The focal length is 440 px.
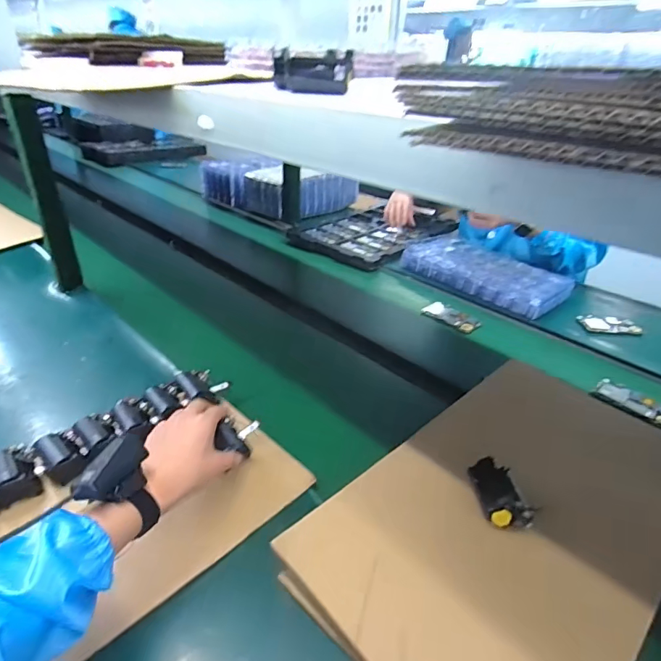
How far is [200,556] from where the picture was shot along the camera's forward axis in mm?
508

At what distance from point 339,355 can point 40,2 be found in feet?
7.961

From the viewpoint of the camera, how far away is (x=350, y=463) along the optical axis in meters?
0.785

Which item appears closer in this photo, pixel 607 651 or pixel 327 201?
pixel 607 651

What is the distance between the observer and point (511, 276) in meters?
1.105

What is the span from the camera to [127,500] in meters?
0.423

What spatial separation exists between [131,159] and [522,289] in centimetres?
201.5

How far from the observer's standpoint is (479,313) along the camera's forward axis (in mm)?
1088

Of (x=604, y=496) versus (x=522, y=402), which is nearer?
(x=604, y=496)

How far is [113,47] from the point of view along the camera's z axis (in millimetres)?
907

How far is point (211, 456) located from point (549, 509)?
443mm

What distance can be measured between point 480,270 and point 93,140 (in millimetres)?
2161

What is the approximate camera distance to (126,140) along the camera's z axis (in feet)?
7.578

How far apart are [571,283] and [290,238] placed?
776mm

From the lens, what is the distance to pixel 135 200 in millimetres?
2490

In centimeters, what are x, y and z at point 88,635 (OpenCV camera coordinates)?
(-23.1, 29.2, 42.0)

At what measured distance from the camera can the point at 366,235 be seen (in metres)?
1.381

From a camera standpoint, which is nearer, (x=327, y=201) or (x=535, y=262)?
(x=535, y=262)

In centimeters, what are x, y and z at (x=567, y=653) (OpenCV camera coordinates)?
(21.7, 29.7, 40.4)

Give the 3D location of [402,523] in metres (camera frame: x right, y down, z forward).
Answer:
(0.082, 0.220, 0.501)

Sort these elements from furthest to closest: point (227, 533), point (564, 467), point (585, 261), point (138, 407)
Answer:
point (585, 261)
point (138, 407)
point (564, 467)
point (227, 533)

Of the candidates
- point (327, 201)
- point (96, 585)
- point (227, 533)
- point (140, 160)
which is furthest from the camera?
point (140, 160)
